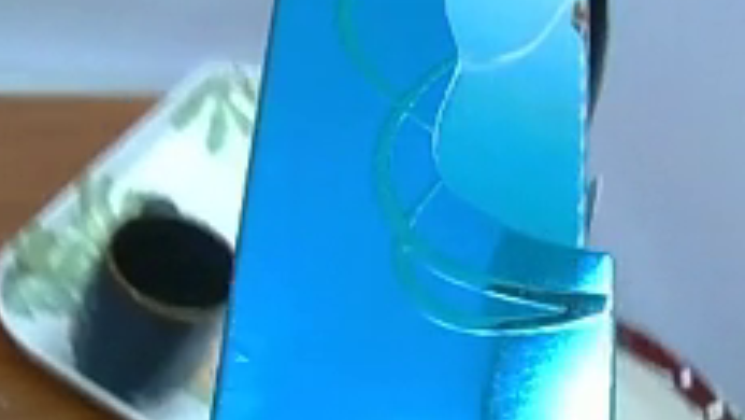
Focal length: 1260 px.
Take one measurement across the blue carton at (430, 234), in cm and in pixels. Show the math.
Physical size: about 3.8 cm
Edge pixels: (247, 213), (597, 253)
Size in the image = sqrt((597 - 247)^2 + (253 - 213)^2) = 352 px
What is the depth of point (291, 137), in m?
0.140
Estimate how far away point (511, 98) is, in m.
0.143
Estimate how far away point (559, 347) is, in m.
0.128
